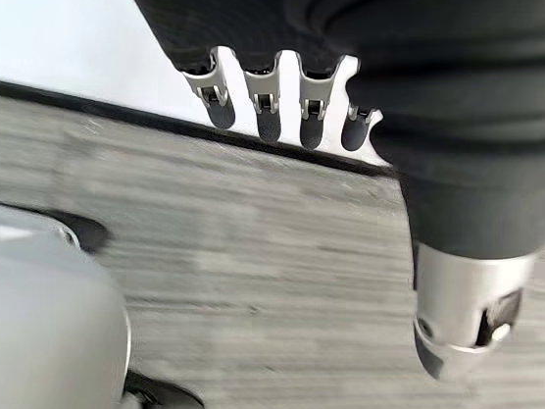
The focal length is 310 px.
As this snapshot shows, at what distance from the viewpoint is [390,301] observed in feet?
2.067

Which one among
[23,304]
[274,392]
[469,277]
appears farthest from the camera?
[274,392]

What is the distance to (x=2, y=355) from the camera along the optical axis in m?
0.185

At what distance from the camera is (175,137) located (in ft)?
1.964

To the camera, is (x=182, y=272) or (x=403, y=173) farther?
(x=182, y=272)

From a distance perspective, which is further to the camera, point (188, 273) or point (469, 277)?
point (188, 273)

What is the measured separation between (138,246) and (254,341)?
271 mm

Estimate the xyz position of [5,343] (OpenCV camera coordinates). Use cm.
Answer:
(-15.9, 8.4, 18.8)

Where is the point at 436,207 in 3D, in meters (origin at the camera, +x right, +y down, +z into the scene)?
(0.034, 0.001, 0.061)

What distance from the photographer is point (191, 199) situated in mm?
588

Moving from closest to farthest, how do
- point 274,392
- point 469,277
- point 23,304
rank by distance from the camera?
1. point 469,277
2. point 23,304
3. point 274,392

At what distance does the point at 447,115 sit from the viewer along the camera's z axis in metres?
0.051

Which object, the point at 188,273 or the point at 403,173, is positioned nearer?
the point at 403,173

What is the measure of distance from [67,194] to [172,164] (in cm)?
17.8

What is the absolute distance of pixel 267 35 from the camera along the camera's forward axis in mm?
79

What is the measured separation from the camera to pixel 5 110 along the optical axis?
554mm

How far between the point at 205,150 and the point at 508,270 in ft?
1.931

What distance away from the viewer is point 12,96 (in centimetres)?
51.3

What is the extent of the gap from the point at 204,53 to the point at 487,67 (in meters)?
0.083

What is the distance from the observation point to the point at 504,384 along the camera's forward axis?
649 millimetres

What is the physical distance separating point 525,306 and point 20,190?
3.537ft

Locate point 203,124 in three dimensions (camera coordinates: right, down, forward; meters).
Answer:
(-0.125, -0.145, 0.570)

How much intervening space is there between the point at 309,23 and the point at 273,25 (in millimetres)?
11
